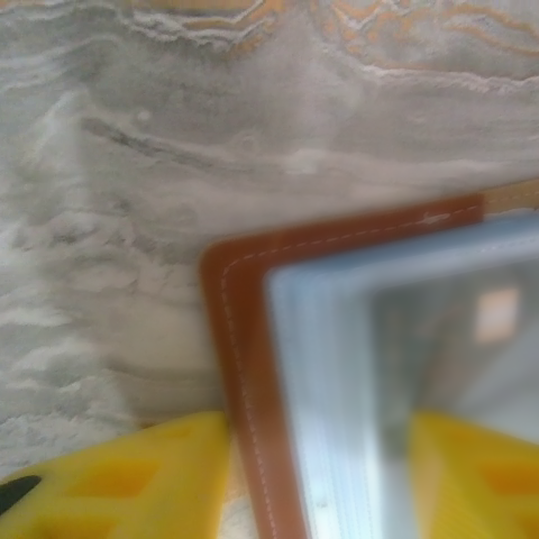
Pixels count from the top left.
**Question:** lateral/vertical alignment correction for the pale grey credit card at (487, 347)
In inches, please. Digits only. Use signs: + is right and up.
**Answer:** 1.4, 0.7

